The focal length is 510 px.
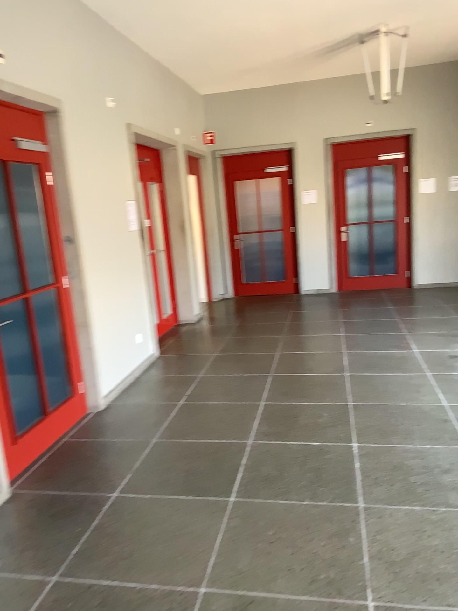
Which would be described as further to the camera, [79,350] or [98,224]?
[98,224]

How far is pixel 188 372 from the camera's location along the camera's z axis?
197 inches

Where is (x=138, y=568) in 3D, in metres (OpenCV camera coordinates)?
(-0.41, 1.22, 2.30)

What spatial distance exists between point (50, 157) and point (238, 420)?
8.03 feet

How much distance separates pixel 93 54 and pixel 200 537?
415cm

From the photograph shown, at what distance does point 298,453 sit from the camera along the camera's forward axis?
3225mm

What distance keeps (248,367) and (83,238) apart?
1.97m

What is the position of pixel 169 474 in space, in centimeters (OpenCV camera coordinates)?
(-35, 107, 307)

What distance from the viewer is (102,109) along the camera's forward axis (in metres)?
4.74

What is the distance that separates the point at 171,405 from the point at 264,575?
208 centimetres

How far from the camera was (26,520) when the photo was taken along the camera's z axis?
2727 millimetres

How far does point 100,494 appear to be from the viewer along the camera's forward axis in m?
2.93

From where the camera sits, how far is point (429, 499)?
105 inches

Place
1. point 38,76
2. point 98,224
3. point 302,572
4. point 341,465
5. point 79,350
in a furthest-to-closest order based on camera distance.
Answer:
point 98,224 → point 79,350 → point 38,76 → point 341,465 → point 302,572

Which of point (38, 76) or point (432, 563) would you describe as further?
point (38, 76)

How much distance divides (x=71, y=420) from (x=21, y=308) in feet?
3.41

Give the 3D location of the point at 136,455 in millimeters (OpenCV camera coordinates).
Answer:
(-607, 1036, 3348)

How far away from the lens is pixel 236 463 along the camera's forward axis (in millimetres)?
3160

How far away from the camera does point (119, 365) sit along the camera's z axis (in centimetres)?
491

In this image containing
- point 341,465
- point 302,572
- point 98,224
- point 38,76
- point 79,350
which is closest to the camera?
point 302,572

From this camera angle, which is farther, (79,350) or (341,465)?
(79,350)

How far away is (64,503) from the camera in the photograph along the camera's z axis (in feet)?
9.36

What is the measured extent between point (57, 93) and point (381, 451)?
3.51m
